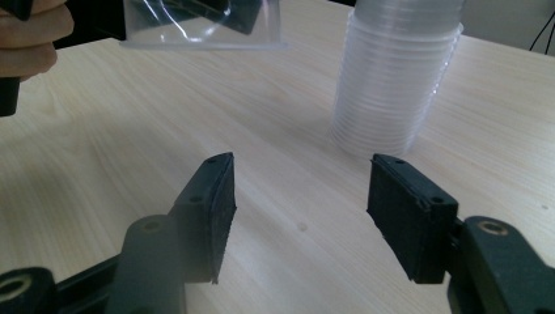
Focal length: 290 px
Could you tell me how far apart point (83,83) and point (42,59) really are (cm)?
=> approx 18.4 cm
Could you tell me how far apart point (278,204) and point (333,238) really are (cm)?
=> approx 4.1 cm
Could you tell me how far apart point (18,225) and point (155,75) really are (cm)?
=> approx 20.3 cm
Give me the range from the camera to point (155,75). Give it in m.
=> Roughly 0.322 m from the viewpoint.
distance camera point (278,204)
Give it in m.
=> It's roughly 0.185 m from the lens.
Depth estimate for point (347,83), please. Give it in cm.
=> Its depth is about 20.3 cm.
